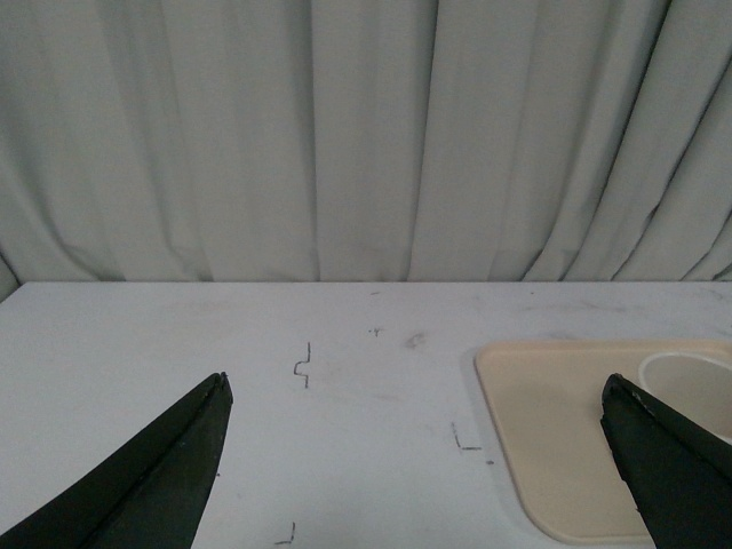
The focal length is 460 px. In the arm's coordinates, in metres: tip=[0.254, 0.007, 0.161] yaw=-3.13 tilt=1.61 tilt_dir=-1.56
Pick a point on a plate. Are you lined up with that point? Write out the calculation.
Plate: pixel (539, 434)
Where the gripper would land, going straight down: below the picture
Gap right in the picture ~ 0.156 m
Gap up in the picture ~ 0.214 m
Picture right, in the arm's axes = (cos(yaw), sin(yaw)) = (cos(-3.13), sin(-3.13)) = (-1.000, -0.012)
Picture up, in the arm's axes = (-sin(yaw), cos(yaw)) = (0.012, -1.000)
Move = gap right * picture right + gap up * picture up = 0.156 * (-1.000, -0.012) + 0.214 * (0.012, -1.000) = (-0.153, -0.216) m
Target = tip + move = (0.254, 0.007) + (-0.153, -0.216) = (0.101, -0.209) m
Length of the move = sqrt((-0.153)**2 + (-0.216)**2) = 0.265 m
Lined up (within 0.02 m)? 0.265 >= 0.02, so no
